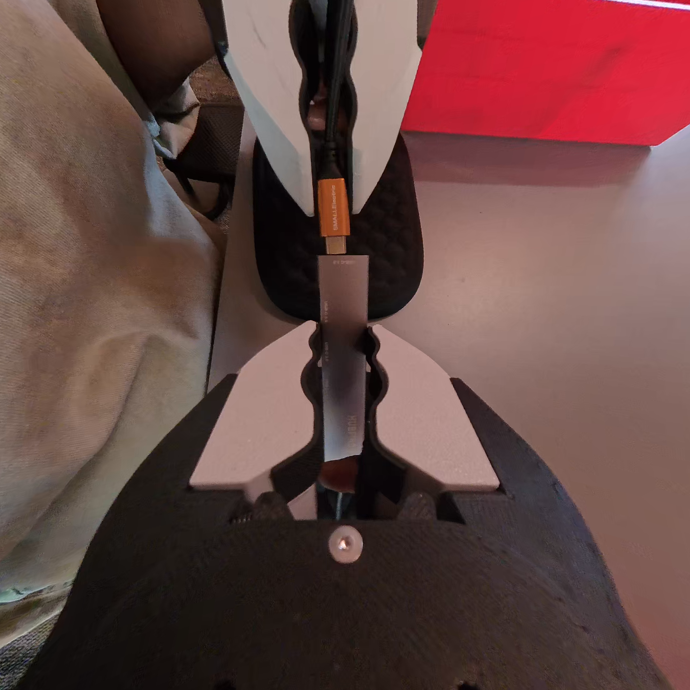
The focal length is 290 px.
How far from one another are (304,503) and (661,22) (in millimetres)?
382

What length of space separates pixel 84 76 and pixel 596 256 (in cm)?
37.8

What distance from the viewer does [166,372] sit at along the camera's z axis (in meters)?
0.18

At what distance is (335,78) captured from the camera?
9.9 centimetres

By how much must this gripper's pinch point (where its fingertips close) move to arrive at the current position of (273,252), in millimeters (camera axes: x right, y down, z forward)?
(-50, -57, 60)

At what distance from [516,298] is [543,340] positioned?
40mm

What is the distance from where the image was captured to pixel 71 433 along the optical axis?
0.454ft

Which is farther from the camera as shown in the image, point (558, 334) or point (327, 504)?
point (558, 334)

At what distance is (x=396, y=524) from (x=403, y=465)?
0.62 inches

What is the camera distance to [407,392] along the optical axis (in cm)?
8.8

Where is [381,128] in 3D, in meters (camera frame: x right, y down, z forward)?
(0.013, -0.079, 0.105)

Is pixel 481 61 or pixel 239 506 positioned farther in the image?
pixel 481 61

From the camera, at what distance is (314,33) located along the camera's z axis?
12.2 centimetres

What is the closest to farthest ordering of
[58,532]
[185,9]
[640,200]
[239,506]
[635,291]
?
[239,506] → [58,532] → [185,9] → [635,291] → [640,200]

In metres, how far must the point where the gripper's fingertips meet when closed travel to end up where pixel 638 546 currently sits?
0.26

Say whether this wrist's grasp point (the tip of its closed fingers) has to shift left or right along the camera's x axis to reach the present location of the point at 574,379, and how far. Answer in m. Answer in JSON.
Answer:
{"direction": "right", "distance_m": 0.181}

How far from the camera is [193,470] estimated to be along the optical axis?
0.215 feet

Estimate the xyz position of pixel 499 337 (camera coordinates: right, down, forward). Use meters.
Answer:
(0.122, -0.006, 0.229)

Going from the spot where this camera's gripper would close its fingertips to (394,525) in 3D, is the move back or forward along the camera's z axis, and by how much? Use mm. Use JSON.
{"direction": "back", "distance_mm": 92}

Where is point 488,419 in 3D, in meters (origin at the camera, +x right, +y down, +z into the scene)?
(0.039, 0.020, 0.079)

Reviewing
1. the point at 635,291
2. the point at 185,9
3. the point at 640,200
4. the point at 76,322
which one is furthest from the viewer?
the point at 640,200

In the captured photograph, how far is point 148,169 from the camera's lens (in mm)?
206

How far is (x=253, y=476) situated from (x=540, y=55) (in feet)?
1.03

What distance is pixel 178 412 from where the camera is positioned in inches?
7.48

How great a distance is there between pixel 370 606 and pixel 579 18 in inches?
12.37

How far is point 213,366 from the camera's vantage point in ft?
0.66
